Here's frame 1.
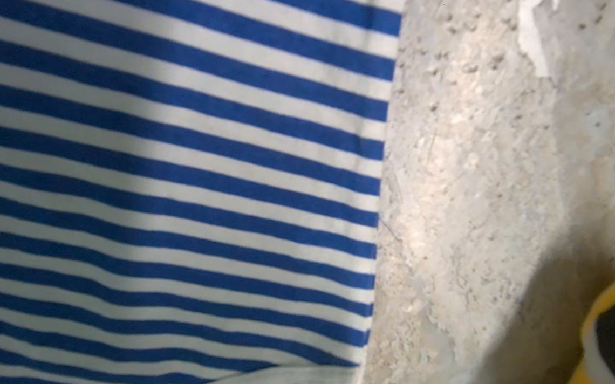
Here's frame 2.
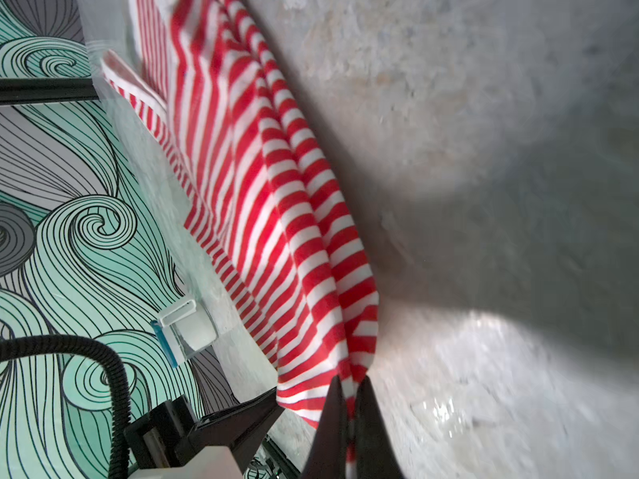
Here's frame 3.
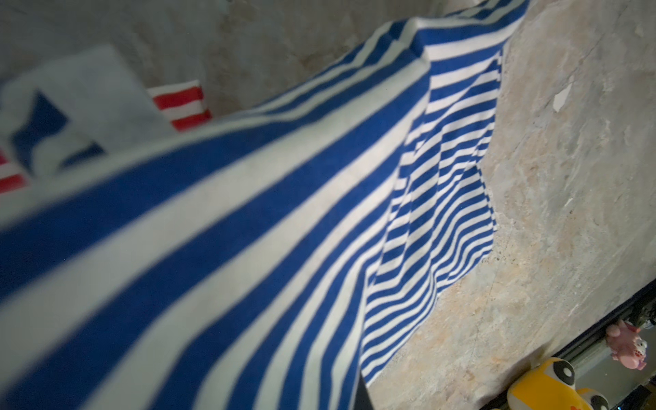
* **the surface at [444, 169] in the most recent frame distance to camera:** 14.2 centimetres
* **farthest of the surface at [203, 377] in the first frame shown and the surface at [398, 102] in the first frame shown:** the surface at [203, 377] in the first frame shown
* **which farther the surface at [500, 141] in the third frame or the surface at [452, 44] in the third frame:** the surface at [500, 141] in the third frame
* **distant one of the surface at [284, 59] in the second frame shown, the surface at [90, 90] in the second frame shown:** the surface at [90, 90] in the second frame shown
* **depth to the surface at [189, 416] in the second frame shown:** 24.1 centimetres
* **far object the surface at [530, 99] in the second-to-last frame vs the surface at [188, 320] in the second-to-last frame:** the surface at [188, 320] in the second-to-last frame
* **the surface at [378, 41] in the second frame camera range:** 8.0 centimetres
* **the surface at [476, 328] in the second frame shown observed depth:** 8.8 centimetres
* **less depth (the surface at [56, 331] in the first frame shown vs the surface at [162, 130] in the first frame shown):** the surface at [162, 130] in the first frame shown
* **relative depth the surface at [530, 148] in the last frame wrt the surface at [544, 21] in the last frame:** 3.9 centimetres
